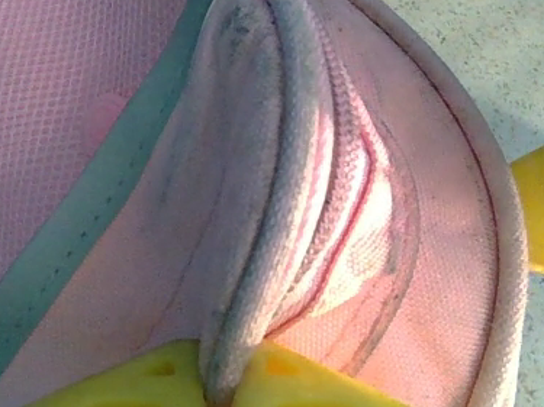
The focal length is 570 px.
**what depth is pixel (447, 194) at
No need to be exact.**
11 cm

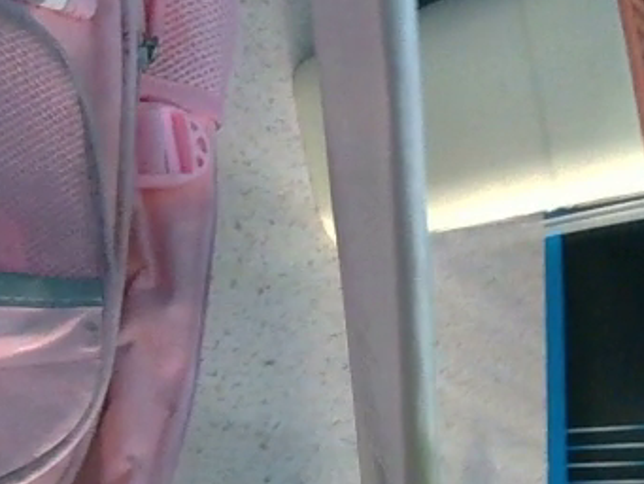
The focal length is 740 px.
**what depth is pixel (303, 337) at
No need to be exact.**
42 cm

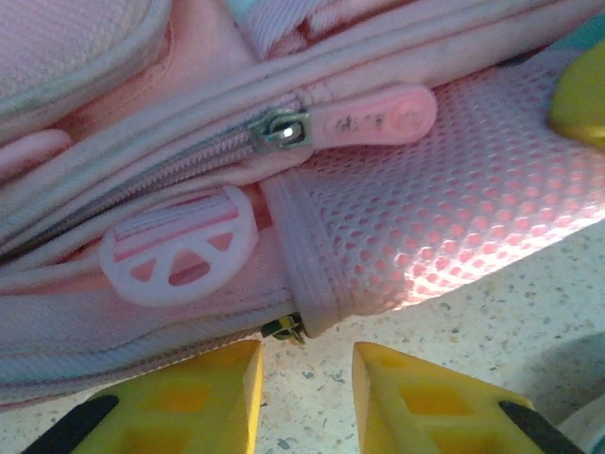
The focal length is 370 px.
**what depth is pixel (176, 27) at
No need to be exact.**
8 cm

